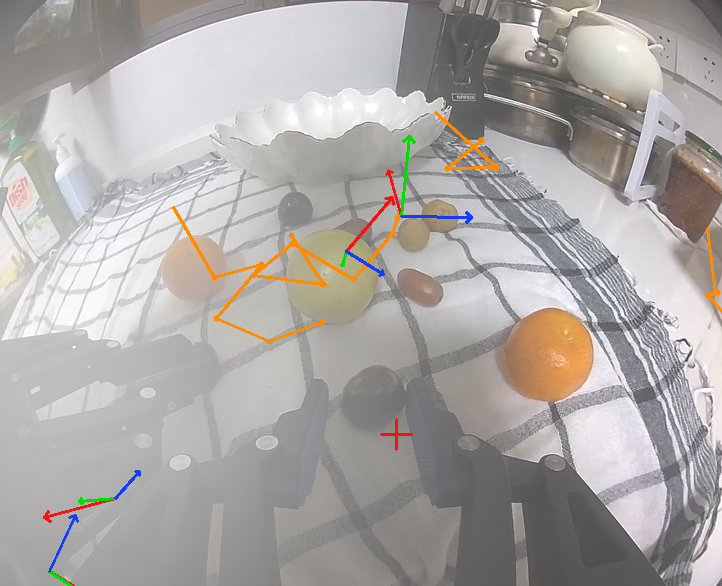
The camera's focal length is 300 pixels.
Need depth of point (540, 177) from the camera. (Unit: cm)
about 29.4 centimeters

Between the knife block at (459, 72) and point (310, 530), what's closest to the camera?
point (310, 530)

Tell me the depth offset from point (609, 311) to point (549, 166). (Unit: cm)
about 17.6 centimeters

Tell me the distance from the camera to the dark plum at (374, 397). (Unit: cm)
about 10.8 centimeters

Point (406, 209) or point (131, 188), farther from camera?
point (131, 188)

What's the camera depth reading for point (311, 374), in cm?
about 14.1 centimeters

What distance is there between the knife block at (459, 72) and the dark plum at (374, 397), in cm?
about 41.8 centimeters

